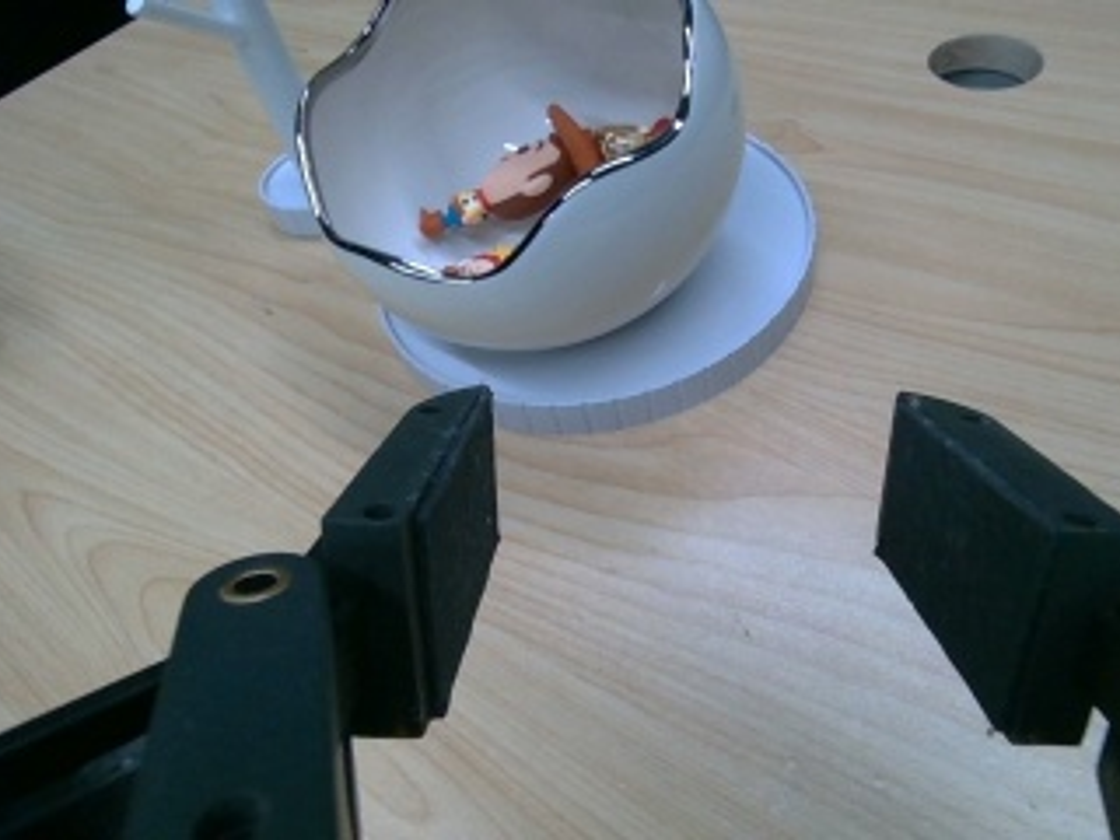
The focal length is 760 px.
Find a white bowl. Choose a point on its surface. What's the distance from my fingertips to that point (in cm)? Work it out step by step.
Where the fingertips would meet: at (688, 463), depth ≈ 11.2 cm
White bowl: at (442, 85), depth ≈ 27.4 cm
Ahead = object depth - fingertip depth = 27.4 - 11.2 = 16.2 cm
Right of the fingertips ≈ -7.6 cm
Down from the fingertips ≈ -12.7 cm
Distance = sqrt(ahead^2 + right^2 + down^2) = sqrt(16.2^2 + (-7.6)^2 + (-12.7)^2) = 21.9 cm
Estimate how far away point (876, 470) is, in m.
0.227
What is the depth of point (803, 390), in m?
0.250
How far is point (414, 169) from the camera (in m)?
0.278
